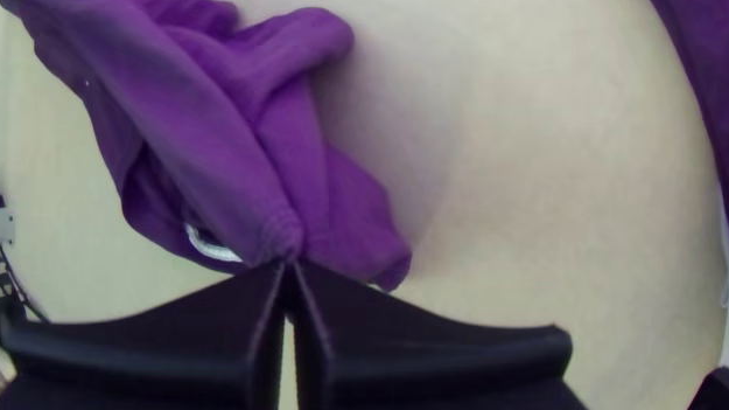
Q: Not the pixel distance, the real one: how far is the spot at (x=72, y=346) from the spot at (x=591, y=296)? Tell me briefly.
A: Looks like 24.2 centimeters.
Q: How much is the distance from the bunched shirt at (x=163, y=82) to the spot at (x=603, y=88)? Tell me briefly.
A: 22.8 centimeters or so.
Q: How far from the camera would you say the bunched shirt at (x=163, y=82) is? Answer in a sentence.
A: The depth is 16.3 centimeters.
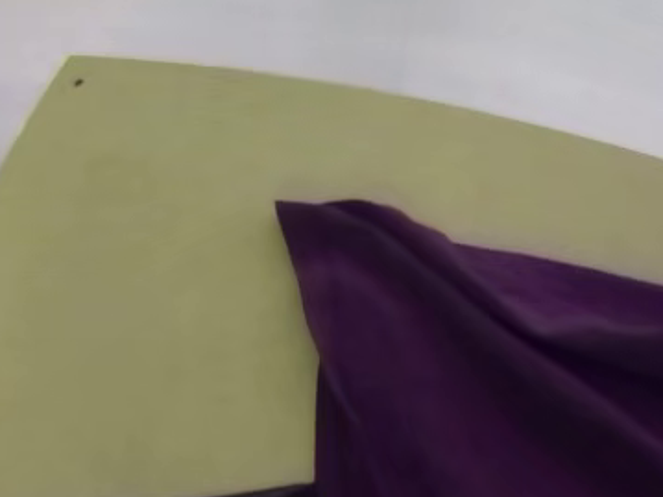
Q: Not the pixel distance, the real one: how far is the spot at (x=377, y=315) from the spot at (x=638, y=196)? Tell me briefly.
A: Looks like 19.1 centimeters.
Q: How much is the distance from the spot at (x=191, y=117) to the spot at (x=473, y=422)? Tell me briefly.
A: 25.5 centimeters or so.
Q: How far from the camera would you say the spot at (x=473, y=422) is? Answer in a sentence.
A: The depth is 28.2 centimeters.
